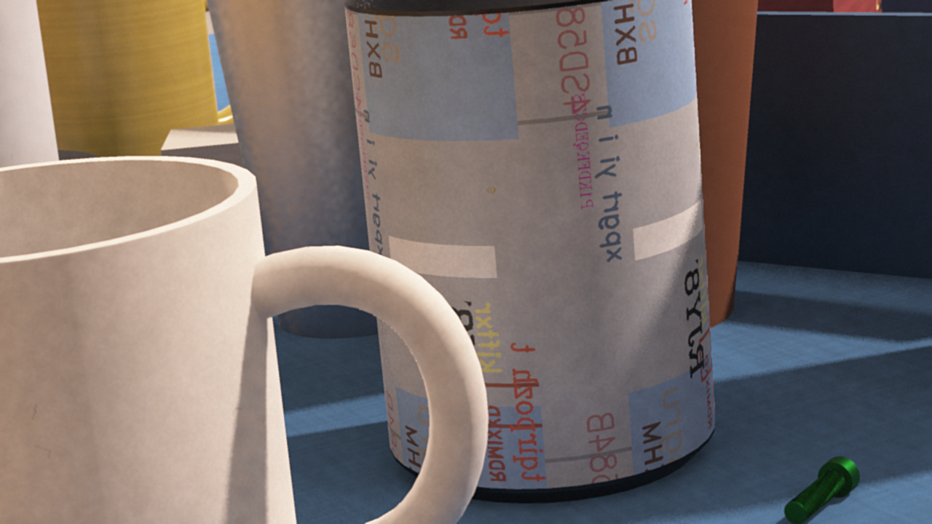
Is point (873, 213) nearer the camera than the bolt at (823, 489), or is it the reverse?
bolt at (823, 489)

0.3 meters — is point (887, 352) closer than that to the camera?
No

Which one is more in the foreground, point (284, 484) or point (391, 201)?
point (284, 484)

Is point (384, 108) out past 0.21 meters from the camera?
Yes

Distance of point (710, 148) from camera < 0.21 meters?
No

